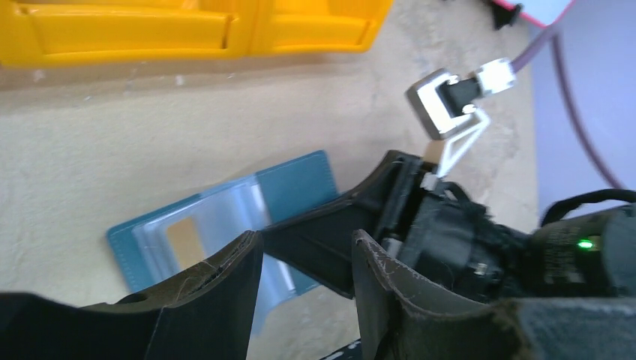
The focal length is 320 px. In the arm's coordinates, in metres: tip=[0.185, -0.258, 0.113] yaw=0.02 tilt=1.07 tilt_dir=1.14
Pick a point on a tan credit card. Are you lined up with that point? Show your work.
Tan credit card: at (181, 234)
Going straight down, the gripper lands at: (222, 227)
Error right in the picture ~ -0.026 m
Error up in the picture ~ -0.003 m
Picture right, in the arm's axes = (cos(yaw), sin(yaw)) = (cos(0.02), sin(0.02)) = (1.000, 0.020)
Picture up, in the arm's axes = (-sin(yaw), cos(yaw)) = (-0.020, 1.000)
Move = error right * picture right + error up * picture up = -0.026 * (1.000, 0.020) + (-0.003) * (-0.020, 1.000) = (-0.026, -0.004) m
Target = tip + move = (0.185, -0.258) + (-0.026, -0.004) = (0.159, -0.262) m
Length of the move = sqrt((-0.026)**2 + (-0.004)**2) = 0.026 m
Lined up (within 0.02 m)? 0.026 >= 0.02, so no
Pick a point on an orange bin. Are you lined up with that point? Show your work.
Orange bin: at (58, 33)
Going straight down, the gripper lands at: (222, 227)
Error right in the picture ~ -0.094 m
Error up in the picture ~ 0.091 m
Picture right, in the arm's axes = (cos(yaw), sin(yaw)) = (cos(0.02), sin(0.02)) = (1.000, 0.020)
Picture up, in the arm's axes = (-sin(yaw), cos(yaw)) = (-0.020, 1.000)
Move = error right * picture right + error up * picture up = -0.094 * (1.000, 0.020) + 0.091 * (-0.020, 1.000) = (-0.096, 0.089) m
Target = tip + move = (0.185, -0.258) + (-0.096, 0.089) = (0.089, -0.169) m
Length of the move = sqrt((-0.096)**2 + 0.089**2) = 0.131 m
Lined up (within 0.02 m)? 0.131 >= 0.02, so no
